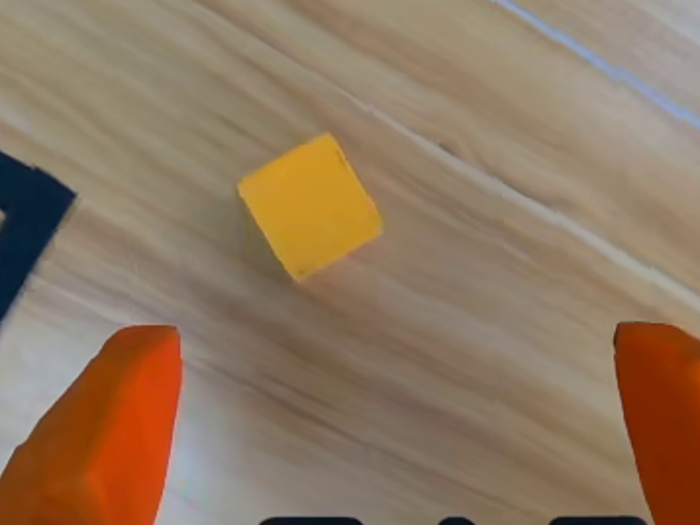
Q1. Please give distance of point (599, 379) from point (381, 20). Measure in inches.
A1. 6.9 in

Q2. Need the closer of point (693, 367) and point (185, 110) to the camera.
A2. point (693, 367)

Q3. Point (365, 414) is how far from the camera? Measure in inches.
A3. 12.1 in

